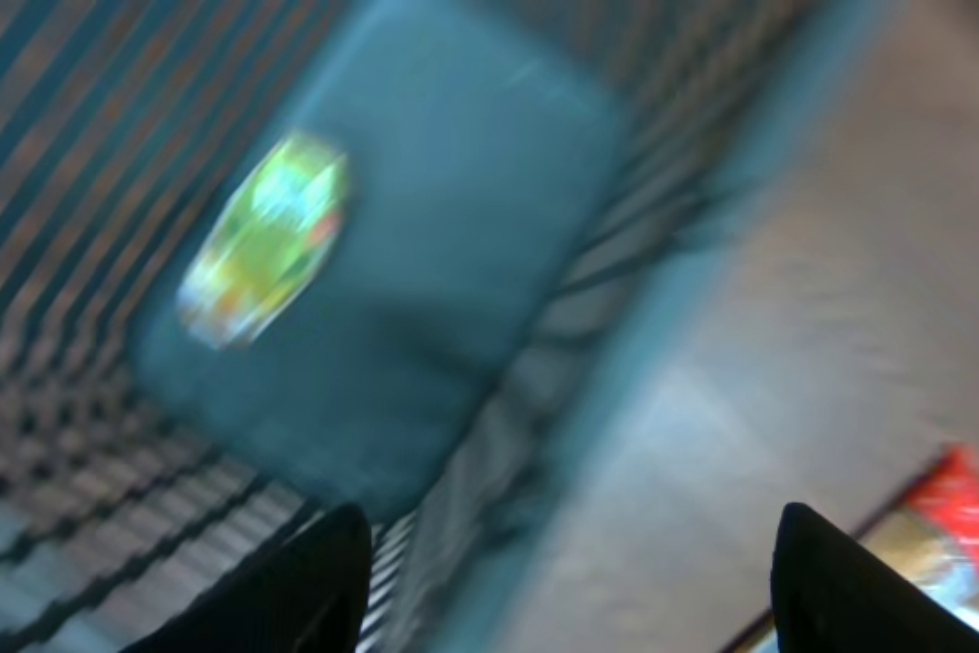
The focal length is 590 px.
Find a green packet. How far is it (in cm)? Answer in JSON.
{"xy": [260, 260], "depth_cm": 42.3}
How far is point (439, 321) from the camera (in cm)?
43.5
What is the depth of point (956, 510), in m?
0.471
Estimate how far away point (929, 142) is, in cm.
51.2
